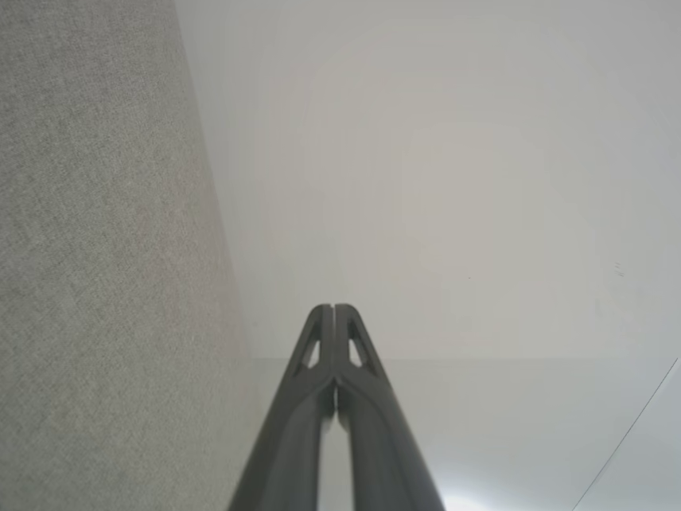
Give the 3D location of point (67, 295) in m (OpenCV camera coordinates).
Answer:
(-0.129, 0.019, 0.182)

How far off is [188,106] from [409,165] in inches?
13.90

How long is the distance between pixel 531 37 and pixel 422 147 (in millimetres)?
192

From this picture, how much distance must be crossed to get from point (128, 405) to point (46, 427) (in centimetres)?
6.2

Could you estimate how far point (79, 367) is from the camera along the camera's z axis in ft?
0.62

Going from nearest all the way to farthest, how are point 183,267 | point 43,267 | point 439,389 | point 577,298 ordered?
point 43,267
point 183,267
point 577,298
point 439,389

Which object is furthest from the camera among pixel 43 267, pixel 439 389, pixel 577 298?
pixel 439 389

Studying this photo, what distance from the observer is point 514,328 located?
30.15 inches

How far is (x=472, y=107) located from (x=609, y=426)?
2.847 ft

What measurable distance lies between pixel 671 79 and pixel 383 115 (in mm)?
381

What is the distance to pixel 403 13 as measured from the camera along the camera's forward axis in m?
0.49

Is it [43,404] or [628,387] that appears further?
[628,387]

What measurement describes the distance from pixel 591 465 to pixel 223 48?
50.57 inches

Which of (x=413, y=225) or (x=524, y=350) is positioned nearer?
(x=413, y=225)

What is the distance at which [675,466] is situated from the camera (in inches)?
40.41

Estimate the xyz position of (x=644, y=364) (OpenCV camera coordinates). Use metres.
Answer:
(0.640, 0.229, 0.806)

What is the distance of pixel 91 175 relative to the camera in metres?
0.20

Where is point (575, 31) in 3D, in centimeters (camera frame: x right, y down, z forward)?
(29.2, -27.8, 47.0)

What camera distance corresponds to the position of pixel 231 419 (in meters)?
0.43

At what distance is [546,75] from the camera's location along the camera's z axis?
503 millimetres

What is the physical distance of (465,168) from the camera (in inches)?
23.30

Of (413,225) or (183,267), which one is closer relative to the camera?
(183,267)

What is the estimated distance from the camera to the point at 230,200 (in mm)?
642
